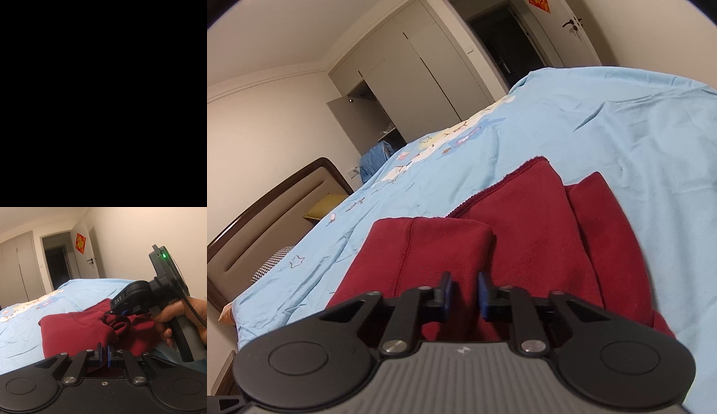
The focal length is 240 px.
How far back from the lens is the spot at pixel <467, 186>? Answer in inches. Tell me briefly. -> 15.7 inches.
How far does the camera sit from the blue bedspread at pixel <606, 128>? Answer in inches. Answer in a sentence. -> The blue bedspread at pixel <606, 128> sits about 10.8 inches away.
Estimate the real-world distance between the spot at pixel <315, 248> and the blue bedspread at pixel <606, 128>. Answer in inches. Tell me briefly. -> About 40.4 inches, straight-line.
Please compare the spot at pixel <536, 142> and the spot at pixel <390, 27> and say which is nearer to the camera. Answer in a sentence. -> The spot at pixel <536, 142> is closer to the camera.
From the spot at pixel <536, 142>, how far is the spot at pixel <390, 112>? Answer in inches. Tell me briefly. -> 120.8 inches or so.
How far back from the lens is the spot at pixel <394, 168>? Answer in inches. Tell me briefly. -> Estimated at 55.7 inches.
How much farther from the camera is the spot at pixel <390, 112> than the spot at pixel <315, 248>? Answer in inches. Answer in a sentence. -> The spot at pixel <390, 112> sits 80.3 inches further back.
